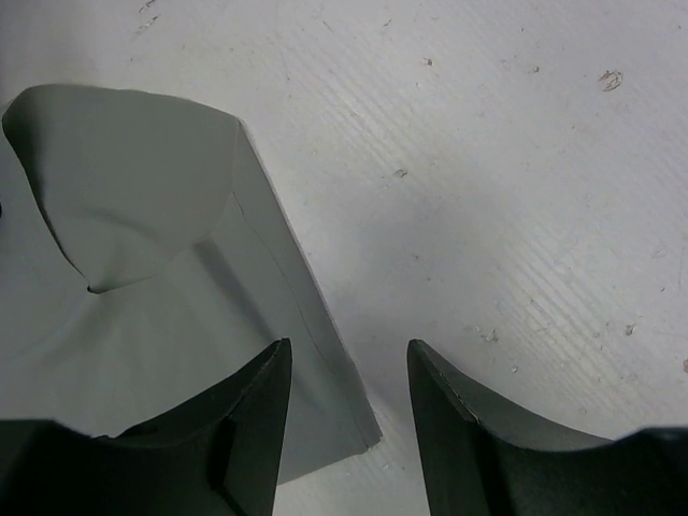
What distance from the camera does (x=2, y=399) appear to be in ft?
0.759

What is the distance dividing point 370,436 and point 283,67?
6.48 inches

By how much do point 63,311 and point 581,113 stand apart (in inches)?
10.10

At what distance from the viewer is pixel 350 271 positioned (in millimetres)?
180

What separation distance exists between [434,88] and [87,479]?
16.8 cm

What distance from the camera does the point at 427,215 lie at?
6.75 inches

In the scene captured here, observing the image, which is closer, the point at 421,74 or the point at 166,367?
the point at 421,74

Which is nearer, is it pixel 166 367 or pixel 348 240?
pixel 348 240

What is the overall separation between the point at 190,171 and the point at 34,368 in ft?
0.460

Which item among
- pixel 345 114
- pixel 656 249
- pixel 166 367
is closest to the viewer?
pixel 656 249

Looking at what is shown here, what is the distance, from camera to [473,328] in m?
0.169

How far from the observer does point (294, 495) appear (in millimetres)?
192

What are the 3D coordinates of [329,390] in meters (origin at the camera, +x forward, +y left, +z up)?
(0.185, 0.010, -0.055)

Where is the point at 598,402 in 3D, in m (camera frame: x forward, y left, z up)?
(0.159, -0.093, -0.052)

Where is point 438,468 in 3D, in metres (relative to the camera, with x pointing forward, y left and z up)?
(0.096, -0.020, -0.047)

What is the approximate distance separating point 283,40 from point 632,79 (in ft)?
0.455

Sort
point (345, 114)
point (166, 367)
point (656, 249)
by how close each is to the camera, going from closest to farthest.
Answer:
point (656, 249) < point (345, 114) < point (166, 367)

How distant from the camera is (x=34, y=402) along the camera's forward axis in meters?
0.226

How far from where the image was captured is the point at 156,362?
206mm

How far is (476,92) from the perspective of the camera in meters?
0.165

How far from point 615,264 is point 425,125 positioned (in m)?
0.090

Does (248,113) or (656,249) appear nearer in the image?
(656,249)

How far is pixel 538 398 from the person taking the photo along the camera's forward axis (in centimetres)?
16.4
